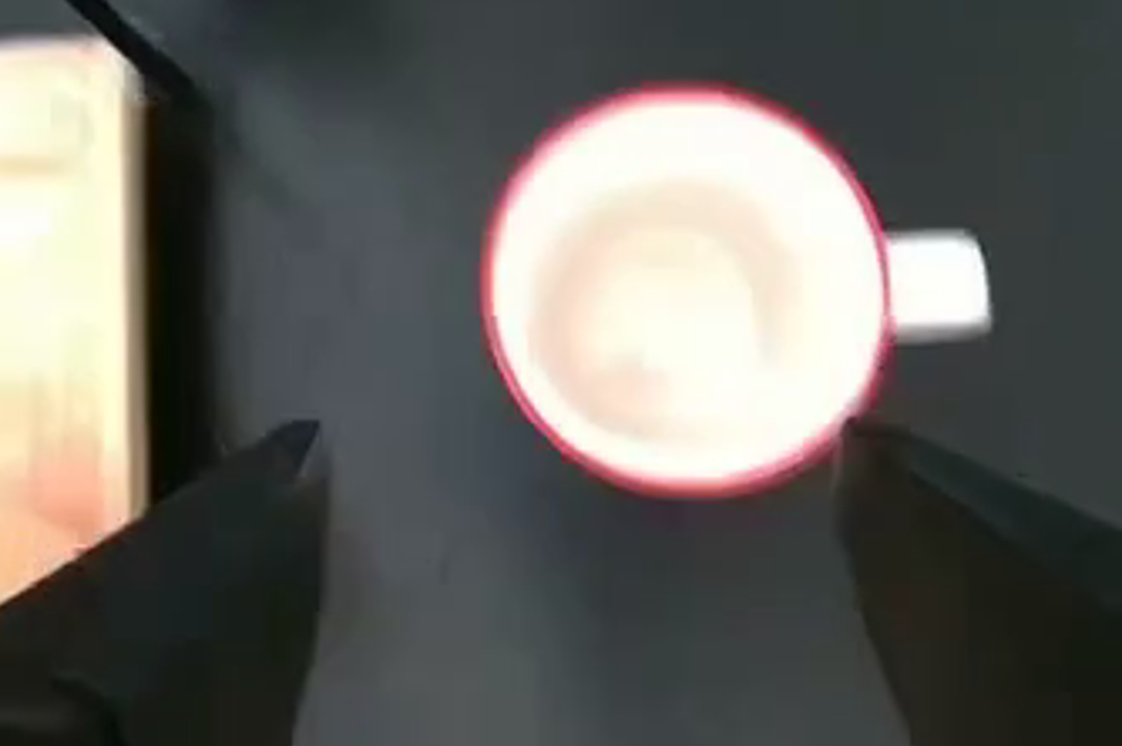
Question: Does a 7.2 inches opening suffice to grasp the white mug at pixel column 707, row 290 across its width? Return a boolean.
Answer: True

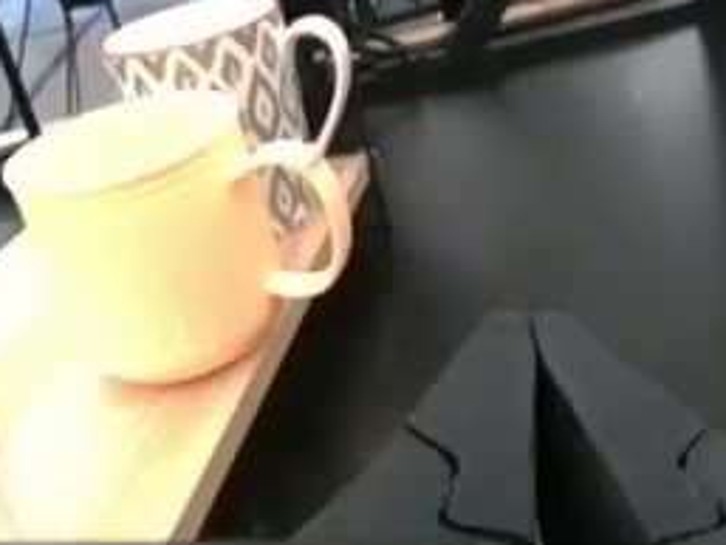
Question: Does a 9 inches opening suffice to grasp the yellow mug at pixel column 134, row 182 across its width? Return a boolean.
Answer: True

